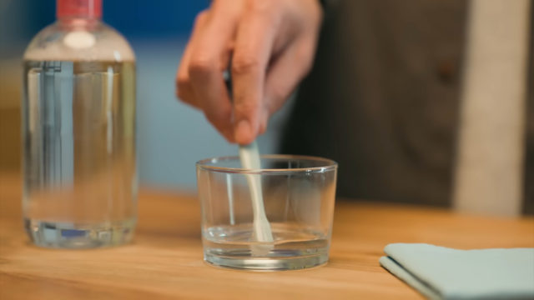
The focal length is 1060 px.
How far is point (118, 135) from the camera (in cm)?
71.0
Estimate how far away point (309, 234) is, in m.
0.631
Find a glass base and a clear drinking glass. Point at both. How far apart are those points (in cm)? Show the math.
Glass base: at (265, 261), depth ≈ 62.8 cm
Clear drinking glass: at (283, 208), depth ≈ 62.4 cm
Difference across the image ≈ 3.3 cm
Depth difference = 62.8 - 62.4 = 0.4 cm
Total distance = sqrt(difference across the image^2 + depth difference^2) = sqrt(3.3^2 + 0.4^2) = 3.3 cm
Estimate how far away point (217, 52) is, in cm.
71.4
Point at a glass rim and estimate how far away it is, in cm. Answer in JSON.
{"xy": [264, 171], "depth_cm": 61.7}
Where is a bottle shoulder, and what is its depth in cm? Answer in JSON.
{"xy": [79, 43], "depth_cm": 69.6}
